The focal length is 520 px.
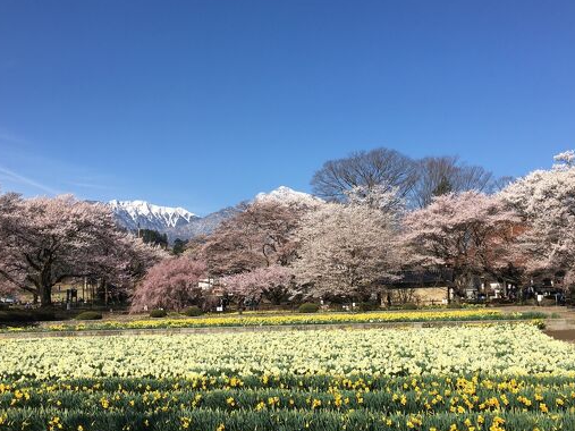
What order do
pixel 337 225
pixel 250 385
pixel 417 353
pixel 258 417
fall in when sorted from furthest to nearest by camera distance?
pixel 337 225 > pixel 417 353 > pixel 250 385 > pixel 258 417

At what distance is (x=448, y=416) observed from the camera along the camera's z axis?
5084mm

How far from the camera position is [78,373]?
932cm

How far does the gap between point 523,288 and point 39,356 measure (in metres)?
37.0

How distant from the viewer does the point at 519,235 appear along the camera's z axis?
35697 mm

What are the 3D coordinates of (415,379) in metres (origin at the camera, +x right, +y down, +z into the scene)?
(1.81, 2.31, 7.24)

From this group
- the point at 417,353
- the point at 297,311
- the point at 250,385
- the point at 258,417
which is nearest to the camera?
the point at 258,417

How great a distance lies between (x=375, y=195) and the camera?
45.0m

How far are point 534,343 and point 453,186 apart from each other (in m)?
38.8

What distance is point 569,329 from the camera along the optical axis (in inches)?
622

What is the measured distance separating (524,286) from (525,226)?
4468mm

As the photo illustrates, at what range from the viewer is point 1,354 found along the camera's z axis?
12517 millimetres

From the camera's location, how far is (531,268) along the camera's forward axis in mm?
32487

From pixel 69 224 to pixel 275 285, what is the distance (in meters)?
16.4

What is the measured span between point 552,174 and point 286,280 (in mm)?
18829

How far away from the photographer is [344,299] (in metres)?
35.5

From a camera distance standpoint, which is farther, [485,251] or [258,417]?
[485,251]

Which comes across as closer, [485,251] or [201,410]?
[201,410]

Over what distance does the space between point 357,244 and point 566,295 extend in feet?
46.1

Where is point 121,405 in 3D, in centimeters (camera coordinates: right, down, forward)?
(-211, 242, 663)

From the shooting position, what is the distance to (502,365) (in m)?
8.32

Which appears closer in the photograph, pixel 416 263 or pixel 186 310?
pixel 186 310

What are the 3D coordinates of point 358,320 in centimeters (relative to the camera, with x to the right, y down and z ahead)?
(258, 378, 1860)
